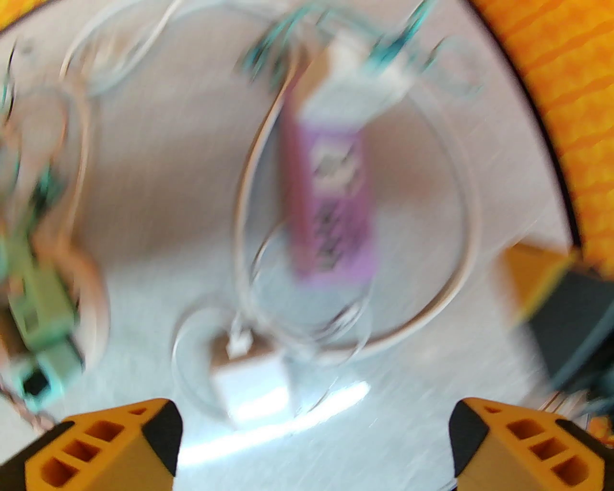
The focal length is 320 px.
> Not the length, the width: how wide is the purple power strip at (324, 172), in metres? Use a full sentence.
The estimated width of the purple power strip at (324, 172) is 0.058 m.
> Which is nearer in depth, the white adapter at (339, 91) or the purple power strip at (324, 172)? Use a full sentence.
In the depth comparison of the white adapter at (339, 91) and the purple power strip at (324, 172), the closer one is the white adapter.
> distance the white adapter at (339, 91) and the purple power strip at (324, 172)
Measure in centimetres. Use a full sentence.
The distance of the white adapter at (339, 91) from the purple power strip at (324, 172) is about 5.6 cm.
